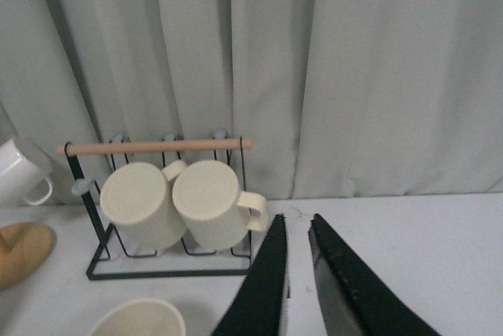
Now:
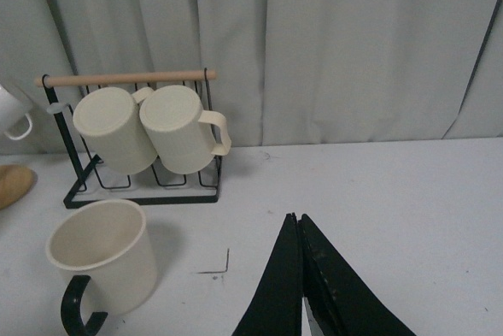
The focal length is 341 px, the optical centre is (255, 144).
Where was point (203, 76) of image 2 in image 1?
[238, 145]
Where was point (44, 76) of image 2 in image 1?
[67, 144]
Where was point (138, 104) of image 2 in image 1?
[170, 183]
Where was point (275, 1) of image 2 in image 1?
[317, 63]
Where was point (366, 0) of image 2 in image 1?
[416, 60]
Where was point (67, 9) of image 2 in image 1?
[89, 69]
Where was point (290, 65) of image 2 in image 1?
[329, 125]
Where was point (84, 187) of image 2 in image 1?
[107, 255]
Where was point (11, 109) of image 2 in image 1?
[30, 176]
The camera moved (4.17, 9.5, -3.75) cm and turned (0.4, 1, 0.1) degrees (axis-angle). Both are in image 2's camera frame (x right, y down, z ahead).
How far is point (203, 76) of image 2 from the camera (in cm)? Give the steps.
Same point in image 1: (238, 145)
Lens distortion: small
With the camera's turn undone = (238, 145) rotated by (-0.4, -1, -0.1) degrees = (232, 147)
Shift in y = 147 - 76 = 71 px
Pixels from centre = 147 - 144 = 3 px
Depth = (focal length · move down - pixels from centre · move ahead) / shift = (341 · 9.5 - 3 · (-3.75)) / 71 = (3239.5 - (-11.25)) / 71 = 3250.75 / 71 = 45.8 cm
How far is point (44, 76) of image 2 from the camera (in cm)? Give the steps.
Same point in image 1: (67, 144)
Lens distortion: small
With the camera's turn undone = (67, 144) rotated by (-0.4, -1, -0.1) degrees = (59, 147)
Shift in y = 147 - 76 = 71 px
Pixels from centre = 147 - 144 = 3 px
Depth = (focal length · move down - pixels from centre · move ahead) / shift = (341 · 9.5 - 3 · (-3.75)) / 71 = (3239.5 - (-11.25)) / 71 = 3250.75 / 71 = 45.8 cm
